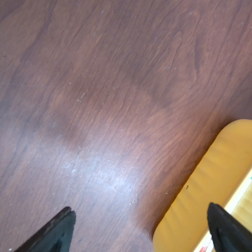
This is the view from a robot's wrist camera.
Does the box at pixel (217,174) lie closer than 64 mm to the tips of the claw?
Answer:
nope
